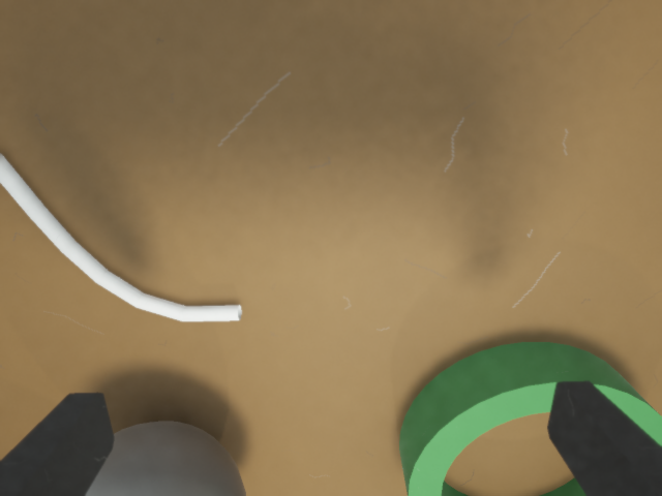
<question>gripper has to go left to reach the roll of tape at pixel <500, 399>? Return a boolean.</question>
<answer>False</answer>
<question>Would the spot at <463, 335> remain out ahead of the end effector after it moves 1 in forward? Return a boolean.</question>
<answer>True</answer>
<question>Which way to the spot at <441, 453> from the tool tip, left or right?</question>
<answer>From what I can see, right.</answer>
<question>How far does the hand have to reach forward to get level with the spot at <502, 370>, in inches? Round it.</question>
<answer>About 2 in along the axis.</answer>
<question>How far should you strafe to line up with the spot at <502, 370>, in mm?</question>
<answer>Just about 63 mm right.</answer>
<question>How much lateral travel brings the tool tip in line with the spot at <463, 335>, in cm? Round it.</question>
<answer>About 5 cm right, I think.</answer>
